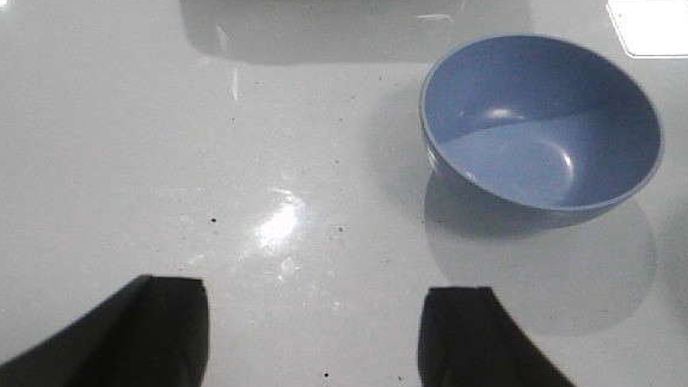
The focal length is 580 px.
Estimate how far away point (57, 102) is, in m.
0.420
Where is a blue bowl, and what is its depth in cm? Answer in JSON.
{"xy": [542, 124], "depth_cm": 39.4}
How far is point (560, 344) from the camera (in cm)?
31.5
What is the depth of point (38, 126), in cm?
40.7
